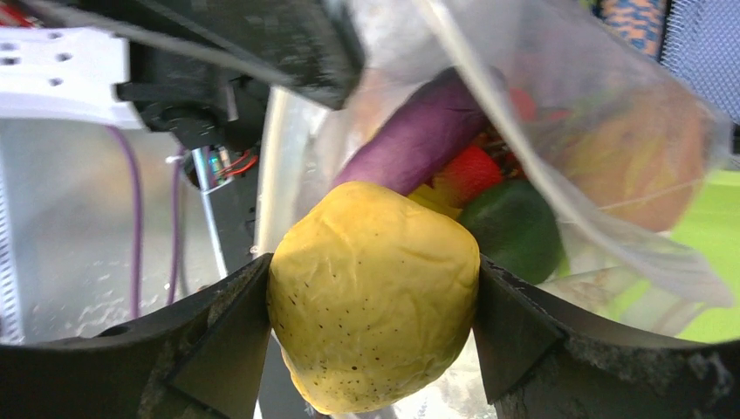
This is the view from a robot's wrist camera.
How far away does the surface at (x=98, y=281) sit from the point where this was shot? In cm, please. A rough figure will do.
It's 47cm away.
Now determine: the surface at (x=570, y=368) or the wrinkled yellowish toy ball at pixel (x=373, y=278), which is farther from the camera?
I think the wrinkled yellowish toy ball at pixel (x=373, y=278).
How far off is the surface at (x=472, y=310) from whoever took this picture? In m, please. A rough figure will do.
Roughly 0.12m from the viewpoint.
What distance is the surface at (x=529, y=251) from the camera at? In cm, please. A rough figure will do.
Roughly 18cm from the viewpoint.
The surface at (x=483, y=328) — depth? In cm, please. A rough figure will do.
That's 12cm.
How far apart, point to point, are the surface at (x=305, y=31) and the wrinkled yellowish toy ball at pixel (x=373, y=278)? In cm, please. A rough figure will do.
About 6cm apart.
